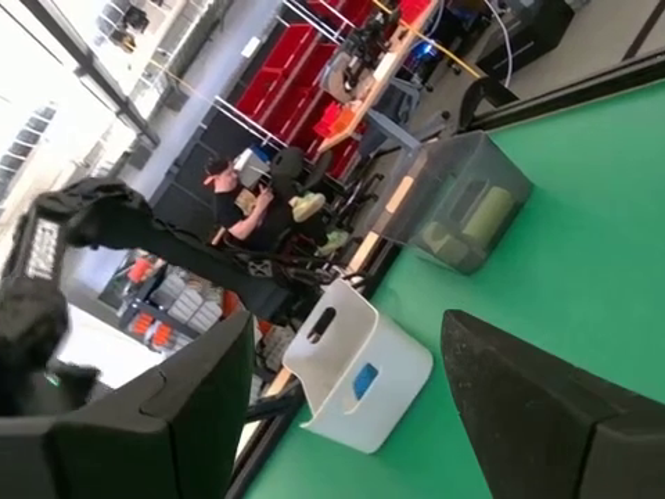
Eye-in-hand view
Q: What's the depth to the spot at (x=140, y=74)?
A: roughly 351.3 cm
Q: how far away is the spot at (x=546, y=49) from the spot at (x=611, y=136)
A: roughly 238.7 cm
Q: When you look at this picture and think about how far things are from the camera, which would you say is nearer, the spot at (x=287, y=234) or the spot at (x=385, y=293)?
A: the spot at (x=385, y=293)
